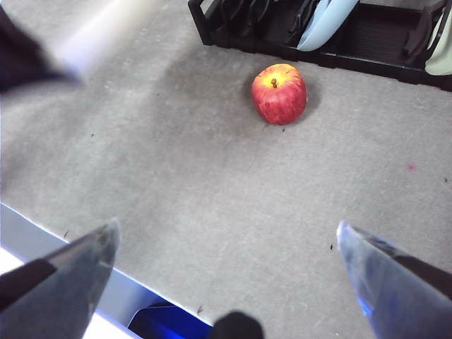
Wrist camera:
So how far is the rack seen at (368, 45) from the apple seen at (278, 88) (inches)? Leave out the unit.
=> 6.8
need width of the apple seen at (278, 88)
I need it in inches. Leave out the unit.
=> 2.5
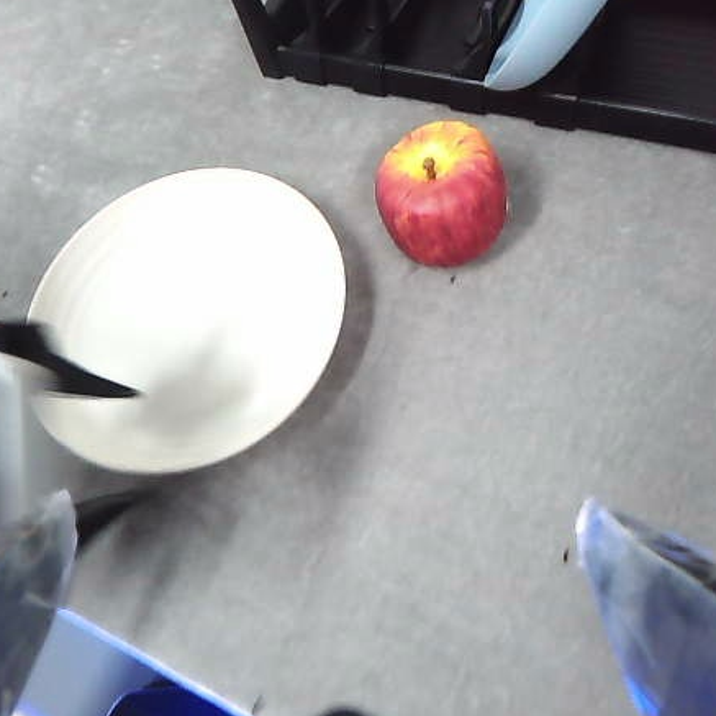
So how far is the rack seen at (652, 69) from the plate seen at (197, 294) (inches)? Leave out the unit.
=> 12.1
